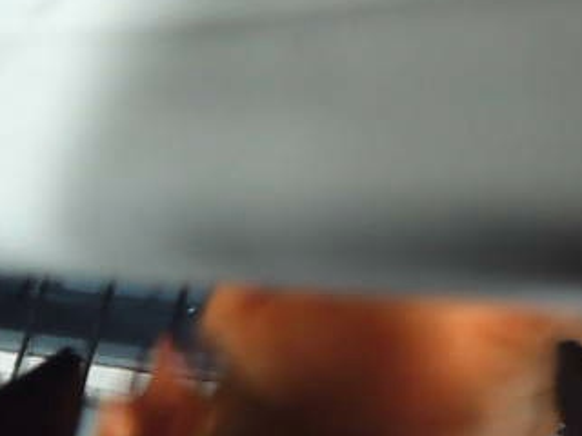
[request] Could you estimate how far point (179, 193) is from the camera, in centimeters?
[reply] ~8.9 cm
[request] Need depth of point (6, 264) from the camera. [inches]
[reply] ~4.1 in
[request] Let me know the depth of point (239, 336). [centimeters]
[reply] ~12.4 cm
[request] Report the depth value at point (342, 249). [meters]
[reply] ~0.086 m
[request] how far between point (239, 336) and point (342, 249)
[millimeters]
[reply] ~43 mm
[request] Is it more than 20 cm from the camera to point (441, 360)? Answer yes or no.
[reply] No
